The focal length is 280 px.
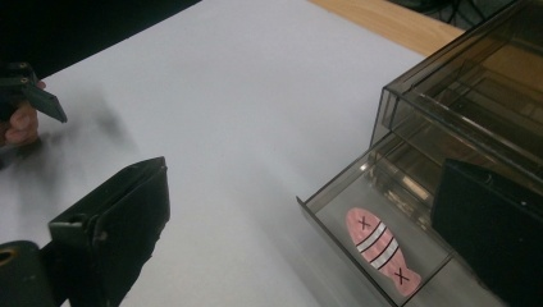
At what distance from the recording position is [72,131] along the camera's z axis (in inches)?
13.36

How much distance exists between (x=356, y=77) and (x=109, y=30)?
1.469 ft

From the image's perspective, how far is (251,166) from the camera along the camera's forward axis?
26.6cm

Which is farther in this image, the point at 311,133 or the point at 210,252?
the point at 311,133

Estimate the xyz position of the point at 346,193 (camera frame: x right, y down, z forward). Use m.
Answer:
(0.064, 0.033, 0.235)

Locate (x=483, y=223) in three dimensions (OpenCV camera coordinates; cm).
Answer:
(5.5, 1.8, 7.1)

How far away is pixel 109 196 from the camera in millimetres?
65

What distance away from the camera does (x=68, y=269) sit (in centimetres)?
5.8

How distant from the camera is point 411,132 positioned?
16.2cm

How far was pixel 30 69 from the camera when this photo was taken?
272mm

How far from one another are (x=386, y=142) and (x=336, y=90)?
0.133 metres

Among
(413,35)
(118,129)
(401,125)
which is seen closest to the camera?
(401,125)

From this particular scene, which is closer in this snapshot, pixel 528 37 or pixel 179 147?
pixel 528 37

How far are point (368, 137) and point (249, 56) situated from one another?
0.193 m

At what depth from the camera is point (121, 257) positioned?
0.212ft

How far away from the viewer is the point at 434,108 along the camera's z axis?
0.143m

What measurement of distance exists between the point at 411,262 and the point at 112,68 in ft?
1.450
